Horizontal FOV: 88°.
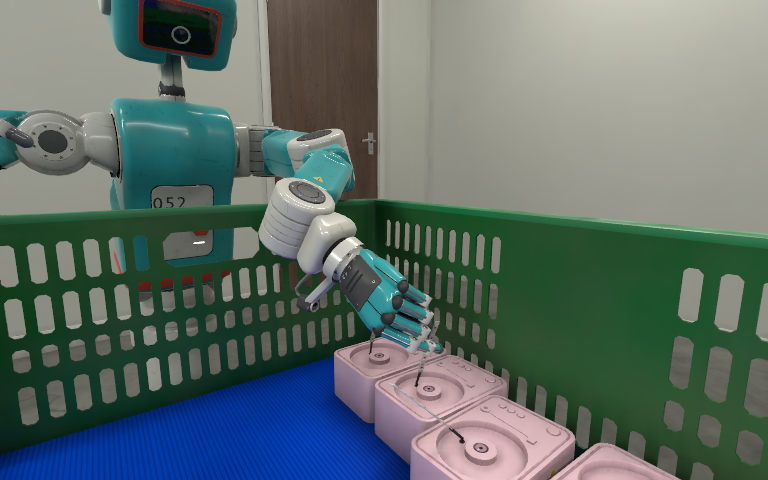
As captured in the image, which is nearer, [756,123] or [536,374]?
[536,374]

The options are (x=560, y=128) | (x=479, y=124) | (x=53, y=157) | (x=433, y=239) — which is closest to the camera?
(x=433, y=239)

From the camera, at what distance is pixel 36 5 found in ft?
5.439

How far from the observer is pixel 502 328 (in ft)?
1.336

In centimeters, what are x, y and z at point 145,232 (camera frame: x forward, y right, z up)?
(42.0, -25.1, 0.8)

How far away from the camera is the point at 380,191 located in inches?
114.16

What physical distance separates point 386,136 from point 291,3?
39.72 inches

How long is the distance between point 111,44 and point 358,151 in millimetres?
1443

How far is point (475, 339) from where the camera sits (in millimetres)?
1949

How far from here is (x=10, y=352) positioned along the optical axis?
36.6cm

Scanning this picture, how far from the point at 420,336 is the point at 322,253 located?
10.9 cm

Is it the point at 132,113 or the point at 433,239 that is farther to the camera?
the point at 132,113

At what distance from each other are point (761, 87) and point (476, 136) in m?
1.463

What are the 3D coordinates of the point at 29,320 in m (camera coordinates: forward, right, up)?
(0.372, -0.330, -0.075)

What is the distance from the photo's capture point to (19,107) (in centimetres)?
166.5

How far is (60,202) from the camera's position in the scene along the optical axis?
1.788 meters

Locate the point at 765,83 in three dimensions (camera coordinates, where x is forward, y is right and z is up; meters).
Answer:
(1.639, 1.566, 0.642)

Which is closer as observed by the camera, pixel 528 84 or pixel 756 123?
pixel 756 123

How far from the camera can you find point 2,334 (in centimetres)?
36.2

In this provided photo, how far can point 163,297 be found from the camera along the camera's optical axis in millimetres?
685

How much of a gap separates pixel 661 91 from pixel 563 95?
492mm

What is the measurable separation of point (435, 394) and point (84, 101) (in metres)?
2.134

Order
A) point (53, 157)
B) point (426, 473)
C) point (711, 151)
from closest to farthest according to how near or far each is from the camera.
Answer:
point (426, 473) < point (53, 157) < point (711, 151)
